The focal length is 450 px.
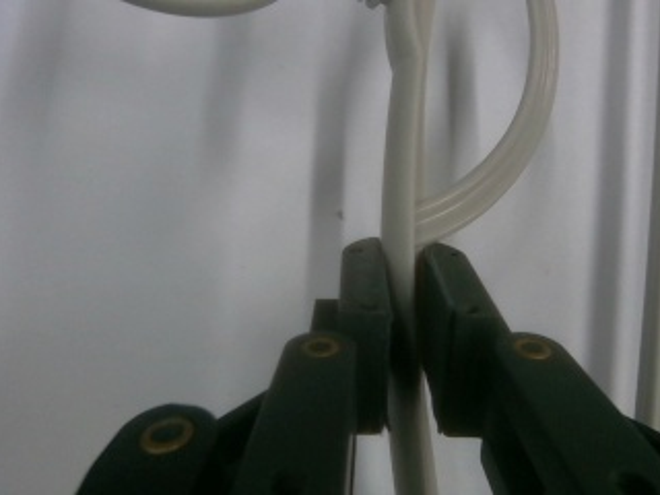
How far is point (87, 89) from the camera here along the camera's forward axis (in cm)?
14.0

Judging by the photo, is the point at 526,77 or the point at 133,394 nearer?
the point at 133,394

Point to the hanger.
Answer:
(403, 155)

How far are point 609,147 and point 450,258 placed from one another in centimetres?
11.0

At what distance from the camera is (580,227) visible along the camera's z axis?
15.0 cm

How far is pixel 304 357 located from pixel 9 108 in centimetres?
12.7

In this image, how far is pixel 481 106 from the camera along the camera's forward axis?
0.155 metres

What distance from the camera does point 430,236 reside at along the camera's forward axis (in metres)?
0.113

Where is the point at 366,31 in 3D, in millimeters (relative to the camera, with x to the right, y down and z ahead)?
(13, -75, 155)

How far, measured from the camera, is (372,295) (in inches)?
3.09

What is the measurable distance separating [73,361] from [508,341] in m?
0.113

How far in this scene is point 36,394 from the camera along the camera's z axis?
4.82 inches

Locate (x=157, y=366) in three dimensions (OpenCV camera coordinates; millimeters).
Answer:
(-47, 33, 127)

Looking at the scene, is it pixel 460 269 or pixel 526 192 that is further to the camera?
pixel 526 192

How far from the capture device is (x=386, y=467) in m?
0.113

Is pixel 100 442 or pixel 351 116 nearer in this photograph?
pixel 100 442

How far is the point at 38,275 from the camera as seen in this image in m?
0.128

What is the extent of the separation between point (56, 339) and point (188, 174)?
2.28 inches
